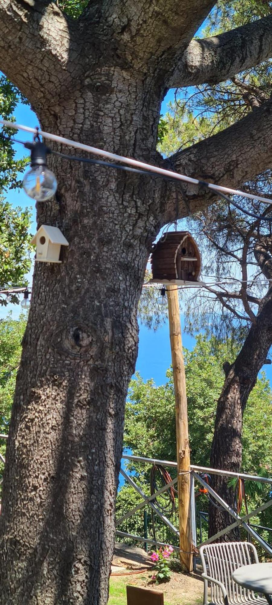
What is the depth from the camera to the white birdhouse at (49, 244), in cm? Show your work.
Edges: (49, 225), (49, 263)
Physical size across the line of sight ≈ 15.5 cm
Size in pixels = 263 − 225 = 38 px
Focal length ≈ 540 px
Depth = focal length × physical size / size in pixels = 540 × 15.5 / 38 = 220.3 cm
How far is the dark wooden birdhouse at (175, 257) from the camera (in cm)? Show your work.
Edges: (175, 231), (175, 282)
Physical size across the line of sight ≈ 28.7 cm
Size in pixels = 282 − 231 = 51 px
Depth = focal length × physical size / size in pixels = 540 × 28.7 / 51 = 303.9 cm
